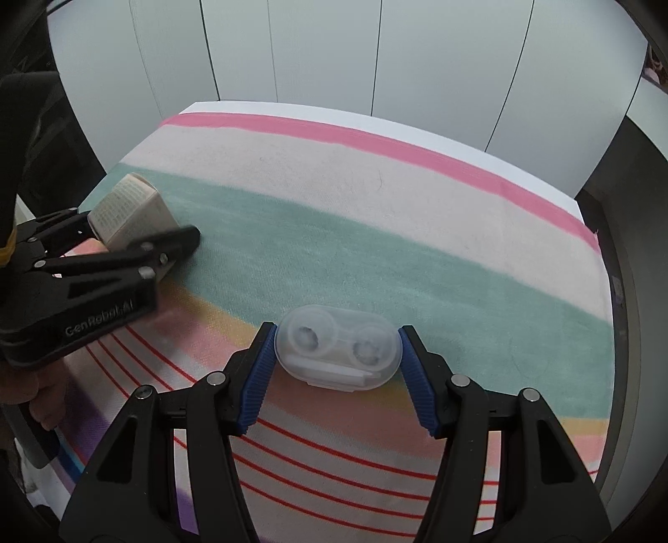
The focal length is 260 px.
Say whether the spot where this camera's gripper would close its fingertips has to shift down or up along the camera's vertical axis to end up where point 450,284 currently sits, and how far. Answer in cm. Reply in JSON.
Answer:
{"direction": "up", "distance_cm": 2.5}

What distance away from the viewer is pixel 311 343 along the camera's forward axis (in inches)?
4.26

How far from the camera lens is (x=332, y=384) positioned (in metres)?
0.104

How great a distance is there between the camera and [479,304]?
13.1 centimetres

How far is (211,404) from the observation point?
0.061m

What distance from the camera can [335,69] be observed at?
31.33 inches

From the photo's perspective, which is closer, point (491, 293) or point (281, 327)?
point (281, 327)

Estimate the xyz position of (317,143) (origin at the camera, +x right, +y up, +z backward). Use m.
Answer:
(-0.015, 0.104, -0.206)

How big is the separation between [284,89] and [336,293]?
3.851 ft

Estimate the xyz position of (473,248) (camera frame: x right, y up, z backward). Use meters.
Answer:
(0.091, 0.010, -0.151)

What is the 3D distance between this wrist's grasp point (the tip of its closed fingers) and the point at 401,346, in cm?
3.5

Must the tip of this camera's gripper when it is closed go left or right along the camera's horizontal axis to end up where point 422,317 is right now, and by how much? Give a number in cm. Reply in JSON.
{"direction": "right", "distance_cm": 4.5}

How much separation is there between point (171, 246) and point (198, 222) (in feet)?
0.147

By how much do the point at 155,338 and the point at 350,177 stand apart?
169 mm

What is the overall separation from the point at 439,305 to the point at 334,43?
3.326 ft

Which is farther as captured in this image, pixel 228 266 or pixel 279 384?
pixel 228 266

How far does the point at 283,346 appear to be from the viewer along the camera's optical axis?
10.7cm

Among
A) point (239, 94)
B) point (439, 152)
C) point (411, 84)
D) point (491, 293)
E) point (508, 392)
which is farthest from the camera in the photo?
point (239, 94)

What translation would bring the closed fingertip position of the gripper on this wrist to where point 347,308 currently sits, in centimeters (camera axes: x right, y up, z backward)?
(0.5, 1.4, -0.1)

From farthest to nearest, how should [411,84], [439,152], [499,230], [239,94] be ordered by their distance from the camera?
[239,94]
[411,84]
[439,152]
[499,230]

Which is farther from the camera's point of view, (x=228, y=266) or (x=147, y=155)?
(x=147, y=155)

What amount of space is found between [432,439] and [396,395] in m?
0.030

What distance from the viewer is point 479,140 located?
769 mm

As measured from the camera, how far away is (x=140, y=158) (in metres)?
0.210

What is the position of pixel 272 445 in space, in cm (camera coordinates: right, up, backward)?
(-2.8, -8.3, -9.3)

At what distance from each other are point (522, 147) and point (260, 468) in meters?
1.063

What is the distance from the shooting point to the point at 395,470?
0.087 metres
